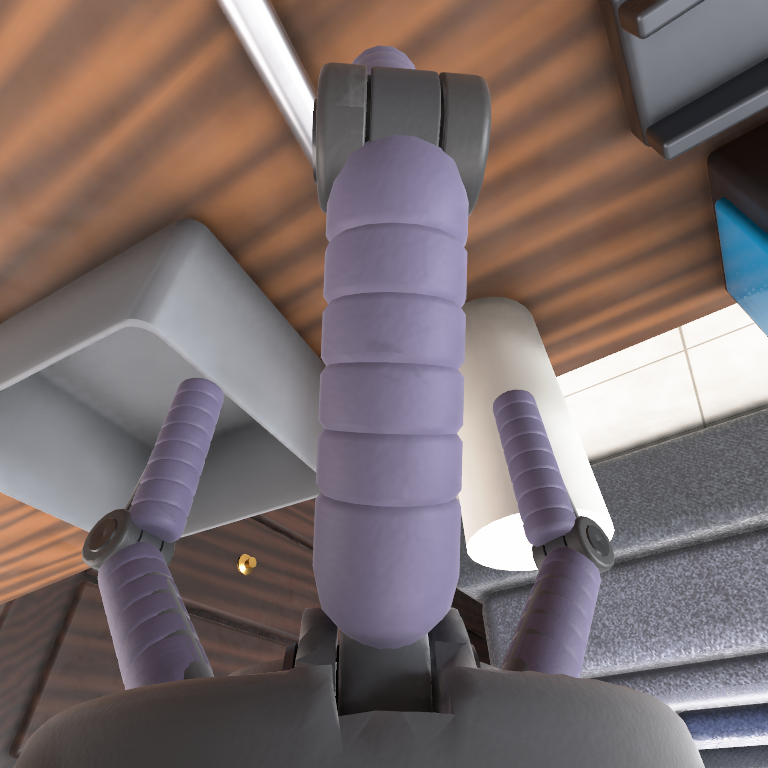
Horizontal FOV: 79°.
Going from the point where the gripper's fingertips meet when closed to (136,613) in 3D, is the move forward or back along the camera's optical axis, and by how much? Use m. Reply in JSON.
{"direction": "back", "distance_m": 0.038}

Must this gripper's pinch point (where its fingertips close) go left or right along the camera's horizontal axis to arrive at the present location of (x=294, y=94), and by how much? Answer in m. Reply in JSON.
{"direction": "left", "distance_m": 0.028}

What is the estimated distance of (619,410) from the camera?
1.61m

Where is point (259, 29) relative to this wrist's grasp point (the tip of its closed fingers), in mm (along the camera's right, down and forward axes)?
(-37, -104, 28)

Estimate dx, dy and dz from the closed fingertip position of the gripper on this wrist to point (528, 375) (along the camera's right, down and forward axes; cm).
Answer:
(7.3, 1.3, 8.9)

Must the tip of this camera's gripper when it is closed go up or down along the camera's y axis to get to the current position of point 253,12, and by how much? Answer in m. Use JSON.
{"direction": "up", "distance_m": 0.107}

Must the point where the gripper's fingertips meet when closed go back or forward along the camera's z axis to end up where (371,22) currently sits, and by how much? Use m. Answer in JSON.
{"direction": "forward", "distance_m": 0.040}

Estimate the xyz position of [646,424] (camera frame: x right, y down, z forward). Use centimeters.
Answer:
(94.3, 14.6, 166.9)

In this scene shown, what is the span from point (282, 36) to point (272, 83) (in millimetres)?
15

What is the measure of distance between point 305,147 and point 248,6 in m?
0.05

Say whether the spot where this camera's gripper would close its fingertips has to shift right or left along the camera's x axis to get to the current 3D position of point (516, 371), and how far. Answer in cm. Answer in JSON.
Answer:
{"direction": "right", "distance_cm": 6.8}

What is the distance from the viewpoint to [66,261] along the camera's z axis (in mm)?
238

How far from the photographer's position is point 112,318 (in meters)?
0.17

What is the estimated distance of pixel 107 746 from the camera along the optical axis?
0.04 meters

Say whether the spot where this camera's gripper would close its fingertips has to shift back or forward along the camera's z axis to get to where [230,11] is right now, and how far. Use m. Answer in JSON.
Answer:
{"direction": "forward", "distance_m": 0.025}

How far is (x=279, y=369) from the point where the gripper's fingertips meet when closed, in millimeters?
119

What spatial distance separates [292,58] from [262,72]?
0.01 meters

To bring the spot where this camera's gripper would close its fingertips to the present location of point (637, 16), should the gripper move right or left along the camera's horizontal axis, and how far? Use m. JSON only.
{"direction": "right", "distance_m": 0.082}

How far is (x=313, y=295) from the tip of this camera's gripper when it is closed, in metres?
0.14

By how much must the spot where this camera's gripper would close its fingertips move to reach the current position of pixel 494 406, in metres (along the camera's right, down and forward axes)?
(0.041, 0.024, 0.021)
